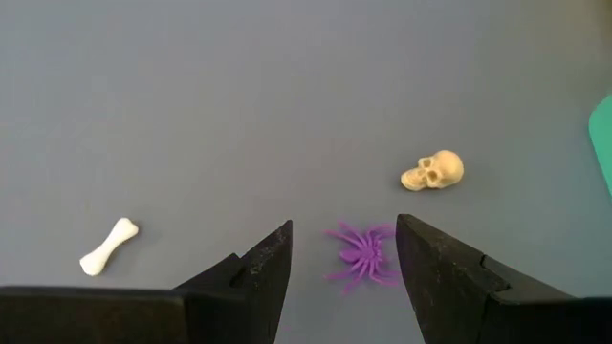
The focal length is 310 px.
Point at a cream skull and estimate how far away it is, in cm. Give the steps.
Position in the image: (432, 172)
Endpoints: (401, 184), (462, 161)
Span in the image = √((462 - 401)² + (184 - 161)²) = 65 px
Physical span ≈ 2.5 cm
Distance from the camera = focal length · physical span / span in the image = 310 · 2.5 / 65 = 11.9 cm
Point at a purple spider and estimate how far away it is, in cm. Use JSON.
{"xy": [361, 257], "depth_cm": 11.8}
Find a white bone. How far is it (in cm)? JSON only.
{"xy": [108, 246], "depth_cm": 12.4}
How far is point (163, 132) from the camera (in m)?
0.146
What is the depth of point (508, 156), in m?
0.134
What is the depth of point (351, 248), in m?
0.122
